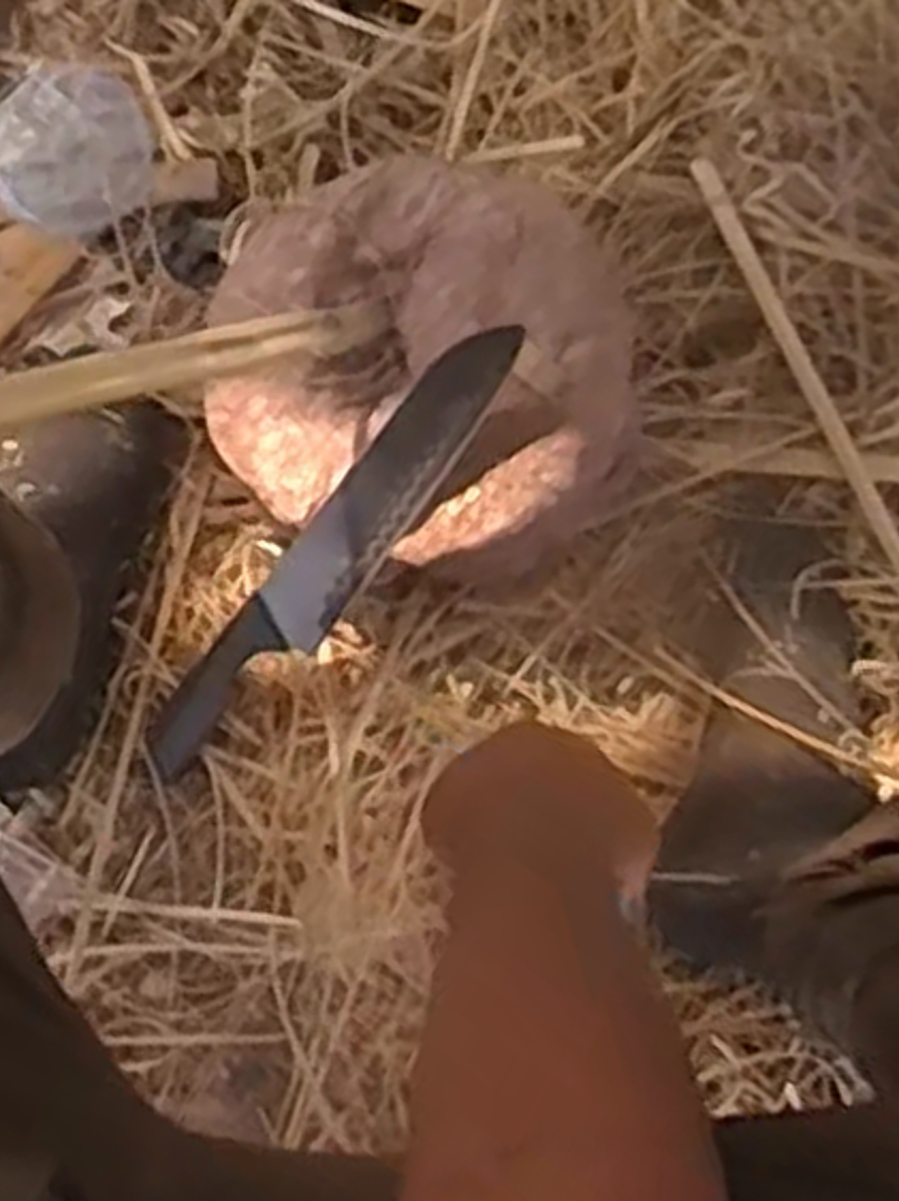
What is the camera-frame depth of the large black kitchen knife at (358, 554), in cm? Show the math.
Edges: (516, 325), (160, 780)
Real size across the line of sight ≈ 28.3 cm
Size in the image = √((516 - 160)² + (780 - 325)²) = 578 px
Focal length ≈ 1560 px
Distance = focal length × real size / size in the image = 1560 × 28.3 / 578 = 76.4 cm
